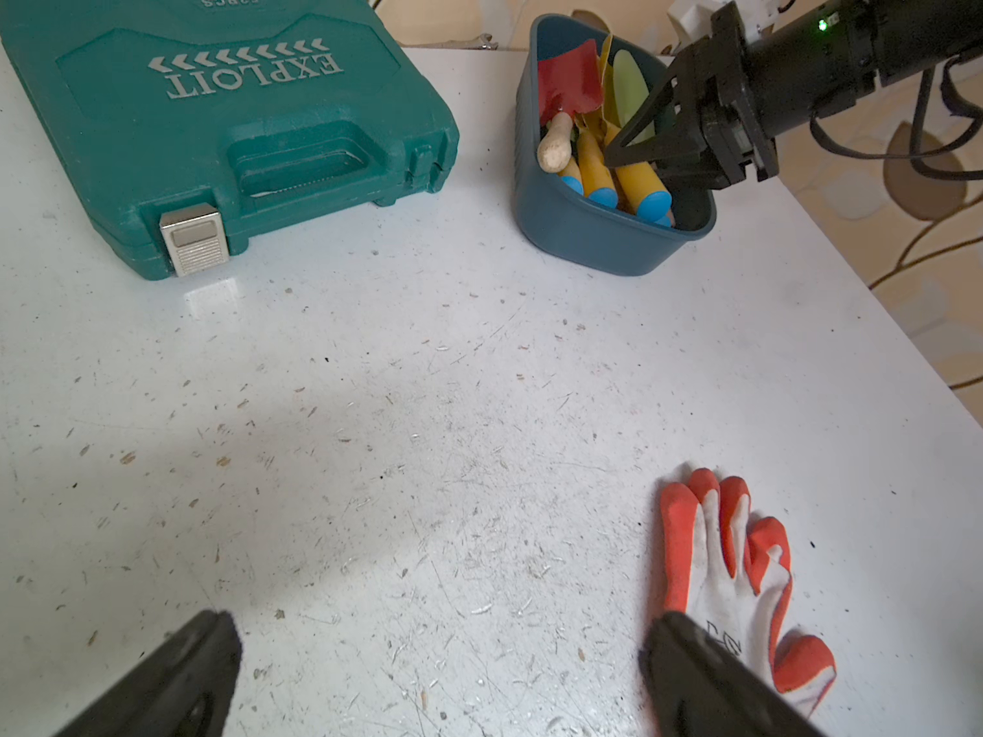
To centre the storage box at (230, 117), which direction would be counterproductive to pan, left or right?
right
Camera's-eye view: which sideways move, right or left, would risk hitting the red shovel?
right
